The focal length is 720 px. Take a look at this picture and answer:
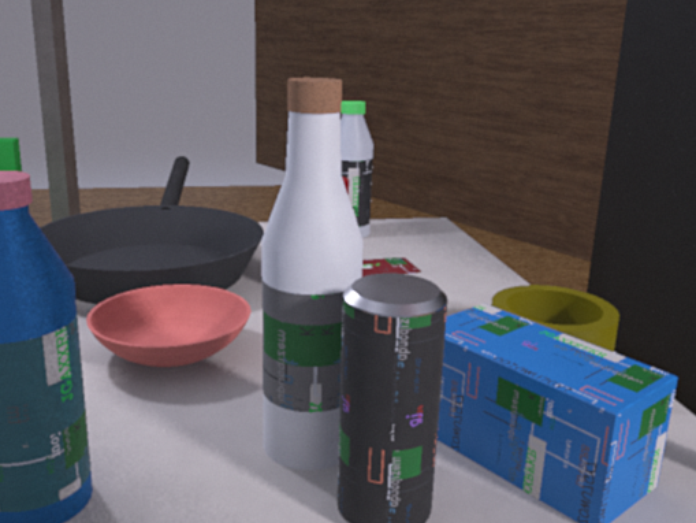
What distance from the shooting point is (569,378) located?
0.407 metres

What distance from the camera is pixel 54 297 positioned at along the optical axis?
1.164ft

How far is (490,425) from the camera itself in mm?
438

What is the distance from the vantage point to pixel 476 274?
2.613ft

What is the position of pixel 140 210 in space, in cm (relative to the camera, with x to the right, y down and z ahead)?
(-24.9, -6.1, 85.6)

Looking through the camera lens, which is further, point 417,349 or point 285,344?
point 285,344

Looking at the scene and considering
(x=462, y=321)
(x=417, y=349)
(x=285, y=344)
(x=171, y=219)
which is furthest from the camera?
(x=171, y=219)

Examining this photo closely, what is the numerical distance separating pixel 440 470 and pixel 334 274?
144mm

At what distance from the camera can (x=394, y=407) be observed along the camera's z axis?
35.7 cm

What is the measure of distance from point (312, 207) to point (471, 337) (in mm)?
137

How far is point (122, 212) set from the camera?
847mm

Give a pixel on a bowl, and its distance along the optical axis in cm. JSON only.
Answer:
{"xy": [168, 323], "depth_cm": 62.7}

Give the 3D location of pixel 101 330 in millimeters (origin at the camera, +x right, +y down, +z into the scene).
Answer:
(-198, 55, 577)

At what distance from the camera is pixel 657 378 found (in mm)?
410

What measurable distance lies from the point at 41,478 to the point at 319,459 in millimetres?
157

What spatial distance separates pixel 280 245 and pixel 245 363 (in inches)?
7.84

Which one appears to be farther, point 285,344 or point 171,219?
point 171,219

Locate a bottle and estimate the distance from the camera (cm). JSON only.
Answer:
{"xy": [308, 284], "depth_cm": 40.3}

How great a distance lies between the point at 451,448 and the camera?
468 millimetres

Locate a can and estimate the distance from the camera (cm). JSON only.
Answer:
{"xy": [390, 401], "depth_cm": 35.6}
